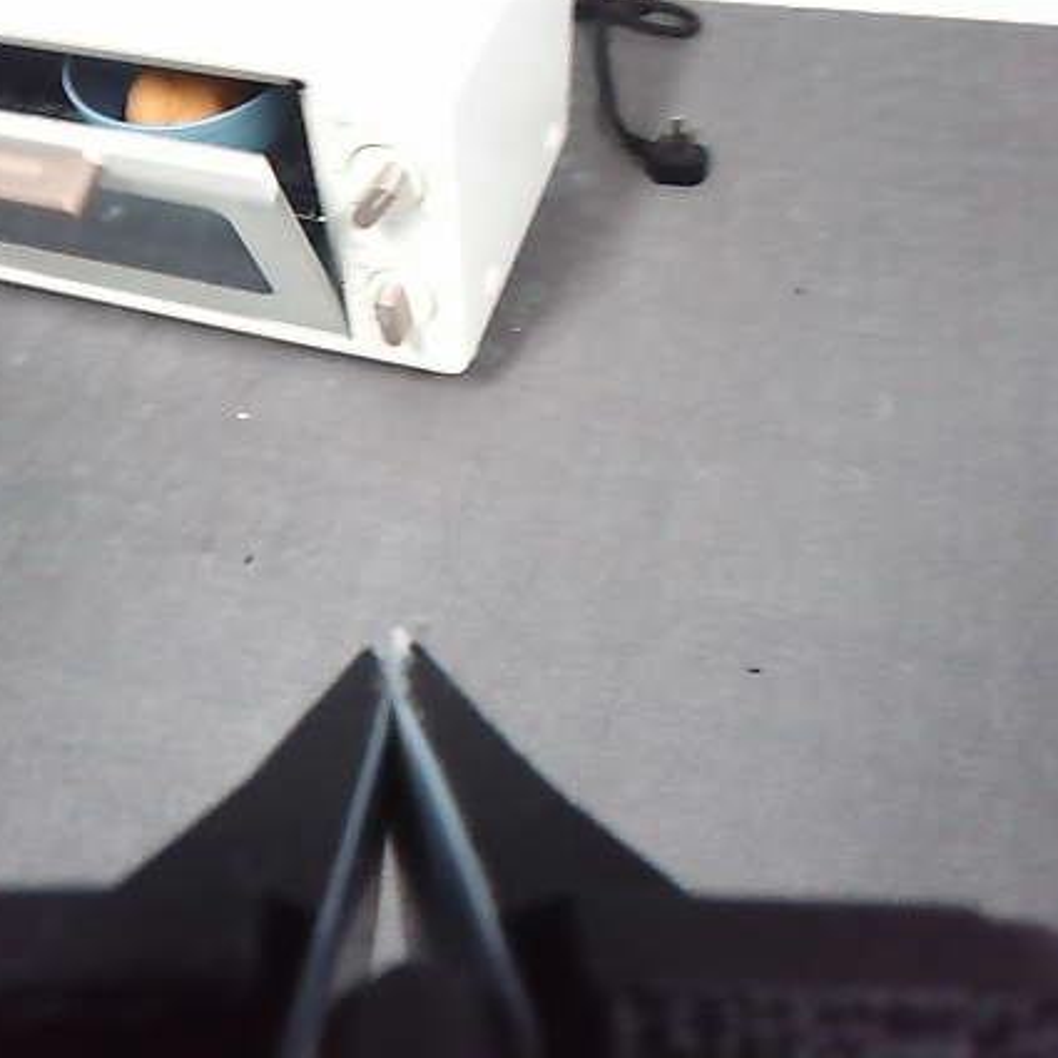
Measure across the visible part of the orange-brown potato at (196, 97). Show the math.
Actual span ≈ 5.7 cm
Edges: (128, 97), (245, 97)
Span in the image = 245 − 128 = 117 px
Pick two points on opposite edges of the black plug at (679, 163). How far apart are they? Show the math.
Actual span ≈ 3.9 cm
Edges: (656, 137), (697, 183)
Span in the image = √((697 − 656)² + (183 − 137)²) = 62 px
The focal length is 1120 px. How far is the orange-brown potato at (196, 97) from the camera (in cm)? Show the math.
Distance = focal length × actual span / span in the image = 1120 × 5.7 / 117 = 54.6 cm
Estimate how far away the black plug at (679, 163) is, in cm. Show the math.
Distance = focal length × actual span / span in the image = 1120 × 3.9 / 62 = 70.5 cm
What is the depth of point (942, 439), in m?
0.57
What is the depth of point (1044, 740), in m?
0.48
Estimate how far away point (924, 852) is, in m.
0.46
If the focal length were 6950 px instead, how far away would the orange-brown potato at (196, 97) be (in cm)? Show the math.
Distance = focal length × actual span / span in the image = 6950 × 5.7 / 117 = 338.6 cm
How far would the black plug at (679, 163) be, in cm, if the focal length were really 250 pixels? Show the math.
Distance = focal length × actual span / span in the image = 250 × 3.9 / 62 = 15.7 cm
